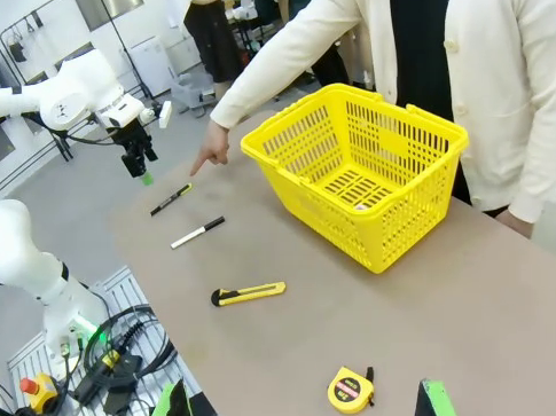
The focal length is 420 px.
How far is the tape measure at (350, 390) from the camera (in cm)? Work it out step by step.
Physical span ≈ 6.4 cm
Edge pixels: (328, 390), (373, 390)
Span in the image = 373 − 328 = 45 px
Depth = focal length × physical span ÷ span in the image = 420 × 6.4 ÷ 45 = 59.7 cm
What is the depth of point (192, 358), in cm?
70.8
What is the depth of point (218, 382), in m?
0.663
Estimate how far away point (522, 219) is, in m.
0.701
